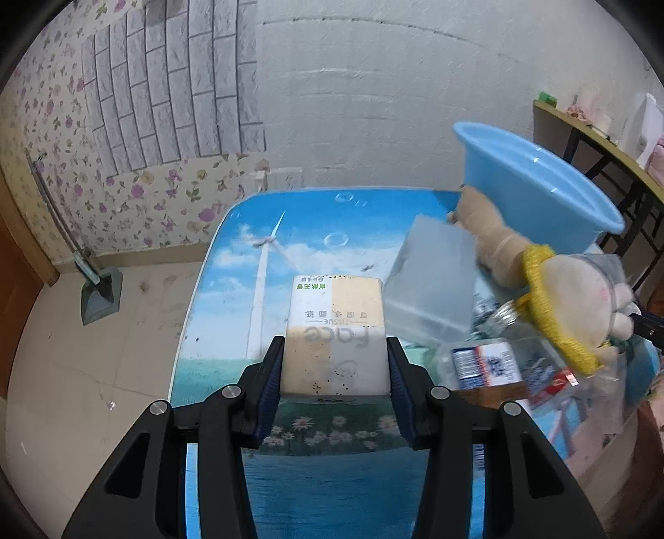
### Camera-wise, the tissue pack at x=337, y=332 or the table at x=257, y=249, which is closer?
The tissue pack, it seems.

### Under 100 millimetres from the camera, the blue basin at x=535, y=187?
no

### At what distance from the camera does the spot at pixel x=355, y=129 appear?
Roughly 63.9 centimetres from the viewpoint.

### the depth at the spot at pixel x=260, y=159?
Depth: 69.0 centimetres.

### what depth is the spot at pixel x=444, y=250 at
It's about 17.9 centimetres away.

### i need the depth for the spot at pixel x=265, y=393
I'd estimate 7.4 centimetres.

